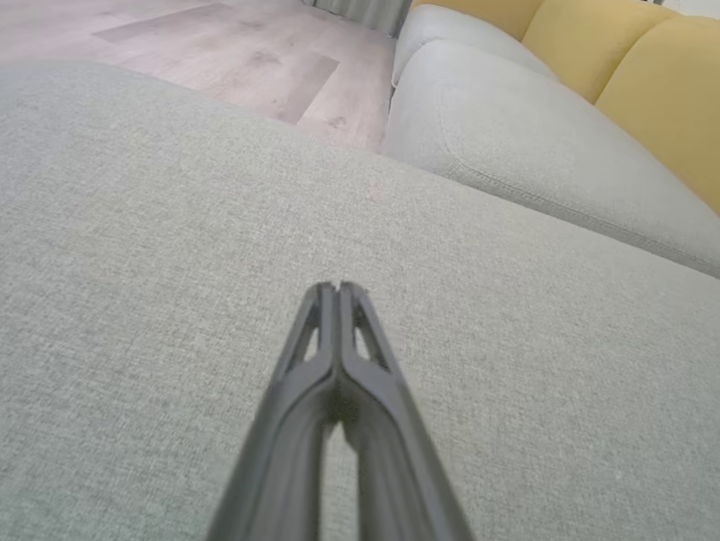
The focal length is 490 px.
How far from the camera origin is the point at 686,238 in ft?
2.240

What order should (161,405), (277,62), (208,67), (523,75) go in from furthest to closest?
(277,62) > (208,67) > (523,75) > (161,405)

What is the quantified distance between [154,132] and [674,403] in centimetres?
35.7

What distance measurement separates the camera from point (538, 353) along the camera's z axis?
26.5cm

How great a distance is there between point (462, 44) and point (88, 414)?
1.594 metres

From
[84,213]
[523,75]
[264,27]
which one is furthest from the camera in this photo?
[264,27]

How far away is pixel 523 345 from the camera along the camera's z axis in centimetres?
26.7

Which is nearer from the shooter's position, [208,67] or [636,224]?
[636,224]

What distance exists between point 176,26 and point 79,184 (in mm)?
1920

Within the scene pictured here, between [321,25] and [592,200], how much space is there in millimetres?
2617

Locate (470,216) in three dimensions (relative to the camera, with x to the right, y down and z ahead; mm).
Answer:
(86, -43, 386)

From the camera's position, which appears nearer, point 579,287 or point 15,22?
point 579,287

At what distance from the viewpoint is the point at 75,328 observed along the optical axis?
176 millimetres

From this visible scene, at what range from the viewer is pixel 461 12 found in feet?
8.175

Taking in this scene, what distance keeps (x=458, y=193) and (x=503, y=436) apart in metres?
0.258

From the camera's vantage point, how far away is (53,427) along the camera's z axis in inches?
5.78

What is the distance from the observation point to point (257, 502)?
6.1cm

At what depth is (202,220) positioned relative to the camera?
0.255 meters

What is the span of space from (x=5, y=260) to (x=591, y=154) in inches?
31.73

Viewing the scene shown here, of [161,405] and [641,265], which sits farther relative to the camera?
[641,265]

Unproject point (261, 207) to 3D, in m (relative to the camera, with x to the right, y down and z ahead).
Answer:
(-0.059, -0.038, 0.285)

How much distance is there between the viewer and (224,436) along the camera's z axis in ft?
0.545

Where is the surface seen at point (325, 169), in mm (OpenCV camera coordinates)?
(-26, -76, 364)
